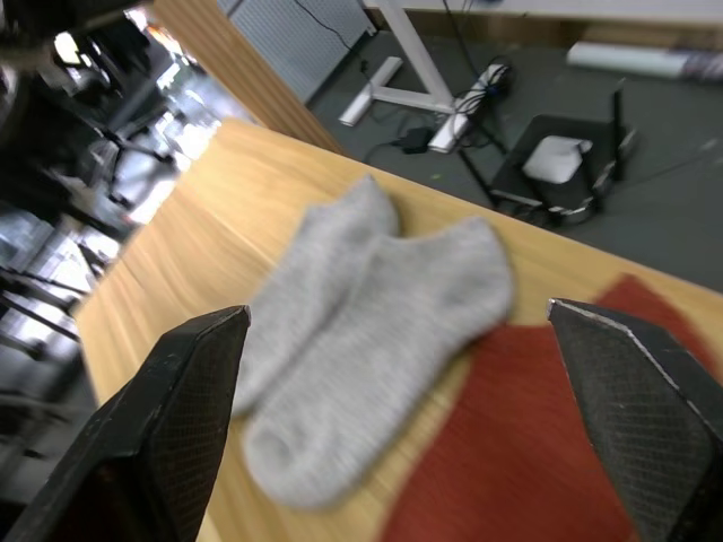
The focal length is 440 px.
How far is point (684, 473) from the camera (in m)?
0.061
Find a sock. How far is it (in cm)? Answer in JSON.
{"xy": [427, 294], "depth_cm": 24.2}
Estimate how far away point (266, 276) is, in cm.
35.8
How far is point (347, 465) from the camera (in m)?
0.224
